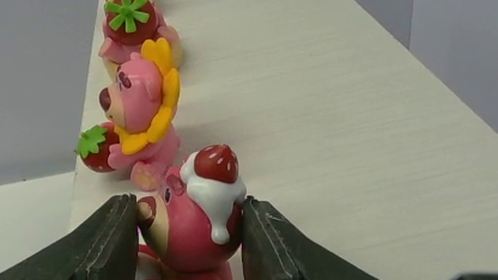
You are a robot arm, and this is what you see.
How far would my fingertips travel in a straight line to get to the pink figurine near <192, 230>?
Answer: 2.7 centimeters
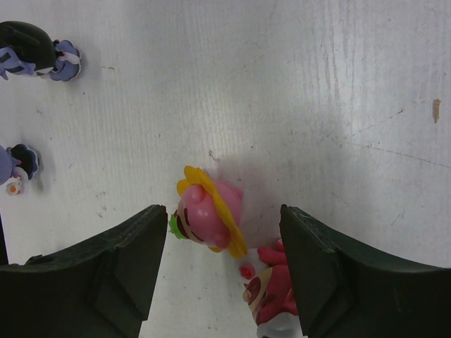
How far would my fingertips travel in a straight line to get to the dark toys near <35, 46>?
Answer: 14.6 centimeters
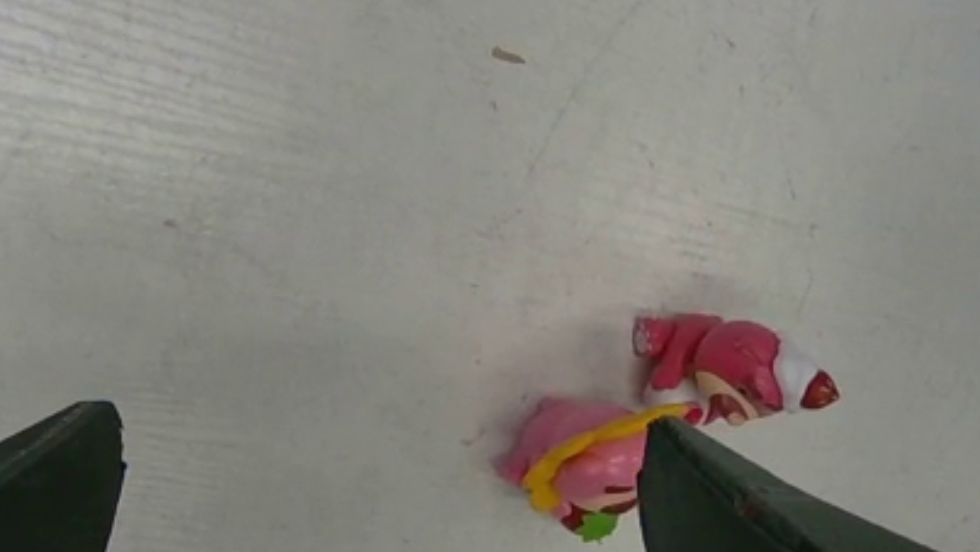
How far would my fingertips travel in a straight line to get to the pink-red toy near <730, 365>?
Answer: 19.8 centimeters
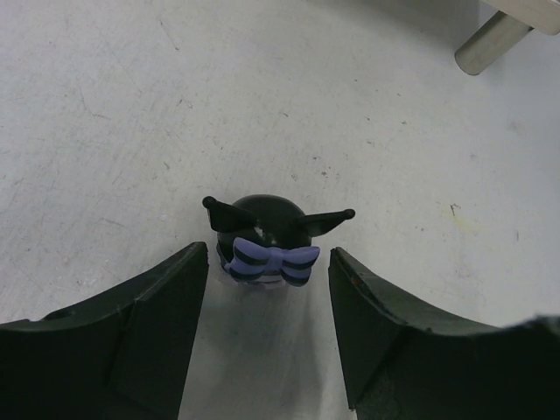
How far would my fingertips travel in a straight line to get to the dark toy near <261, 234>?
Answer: 3.1 centimeters
